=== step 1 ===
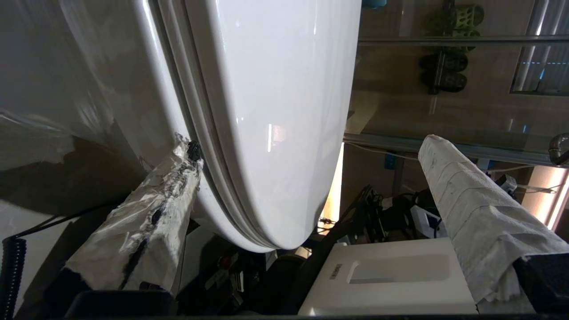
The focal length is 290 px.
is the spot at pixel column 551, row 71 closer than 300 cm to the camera yep
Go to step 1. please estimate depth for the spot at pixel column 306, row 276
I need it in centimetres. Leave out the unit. 51.0
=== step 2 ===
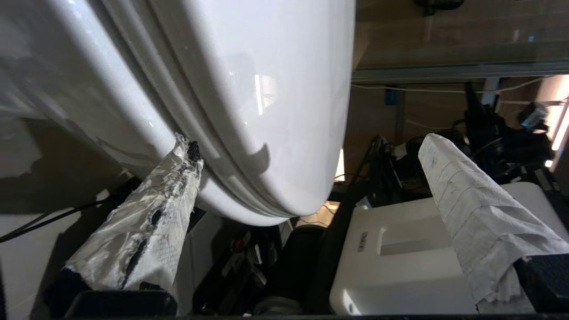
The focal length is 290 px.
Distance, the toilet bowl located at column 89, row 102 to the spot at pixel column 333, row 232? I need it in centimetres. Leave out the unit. 40.8
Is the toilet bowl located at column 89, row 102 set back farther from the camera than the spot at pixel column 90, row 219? nope
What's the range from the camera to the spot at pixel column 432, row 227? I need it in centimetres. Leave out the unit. 38.5
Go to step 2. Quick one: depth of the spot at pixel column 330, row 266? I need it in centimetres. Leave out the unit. 41.2
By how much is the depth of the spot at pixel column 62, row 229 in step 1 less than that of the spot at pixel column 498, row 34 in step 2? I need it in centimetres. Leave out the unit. 71.5
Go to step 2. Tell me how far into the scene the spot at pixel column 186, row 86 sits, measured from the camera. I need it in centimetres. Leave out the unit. 12.2
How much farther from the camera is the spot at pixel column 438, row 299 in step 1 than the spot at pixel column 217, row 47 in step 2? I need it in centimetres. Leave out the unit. 25.5
